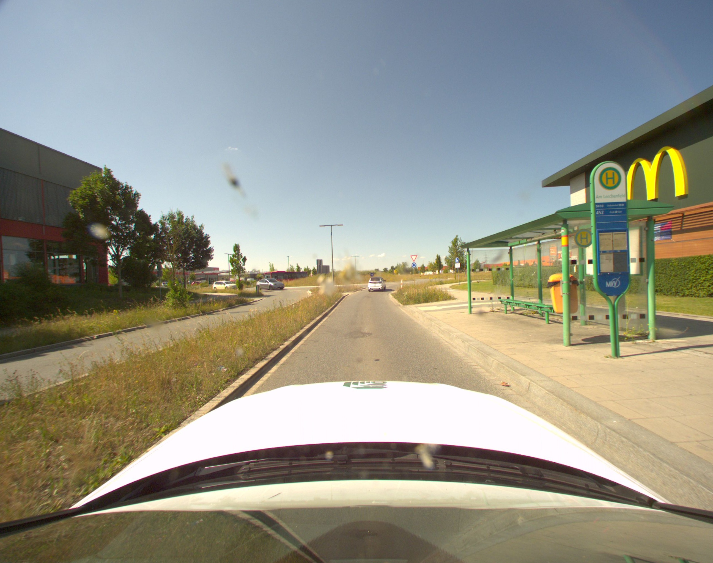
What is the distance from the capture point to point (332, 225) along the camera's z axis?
2864 centimetres

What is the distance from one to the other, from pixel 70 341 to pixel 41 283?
10447mm

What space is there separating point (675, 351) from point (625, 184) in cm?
266

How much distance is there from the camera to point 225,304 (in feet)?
57.8

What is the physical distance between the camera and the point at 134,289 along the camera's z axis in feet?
81.2

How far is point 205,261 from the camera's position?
27.5m

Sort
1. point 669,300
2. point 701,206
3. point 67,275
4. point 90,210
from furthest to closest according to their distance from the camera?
1. point 67,275
2. point 90,210
3. point 701,206
4. point 669,300

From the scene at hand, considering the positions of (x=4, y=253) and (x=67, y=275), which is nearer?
(x=4, y=253)

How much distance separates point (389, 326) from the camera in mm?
8745

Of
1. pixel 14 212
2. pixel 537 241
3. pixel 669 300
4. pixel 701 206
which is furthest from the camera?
pixel 14 212

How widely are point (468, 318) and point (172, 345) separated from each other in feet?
25.7

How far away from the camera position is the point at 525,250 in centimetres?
848

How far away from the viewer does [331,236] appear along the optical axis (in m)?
28.6

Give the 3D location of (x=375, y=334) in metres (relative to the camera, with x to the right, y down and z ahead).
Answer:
(0.39, 1.51, 7.52)

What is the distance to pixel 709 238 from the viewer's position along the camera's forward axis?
536 inches

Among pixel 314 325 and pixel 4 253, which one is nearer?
pixel 314 325

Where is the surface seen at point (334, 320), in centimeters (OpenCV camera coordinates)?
(-104, 154, 1038)

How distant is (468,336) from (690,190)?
1828 cm

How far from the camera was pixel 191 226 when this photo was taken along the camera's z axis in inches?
1016

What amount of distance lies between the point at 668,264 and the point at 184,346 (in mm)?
15832

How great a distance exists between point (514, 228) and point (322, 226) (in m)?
24.5

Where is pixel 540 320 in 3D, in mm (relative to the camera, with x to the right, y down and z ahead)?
(4792, 1076, 7128)

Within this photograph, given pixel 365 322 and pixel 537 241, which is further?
pixel 365 322
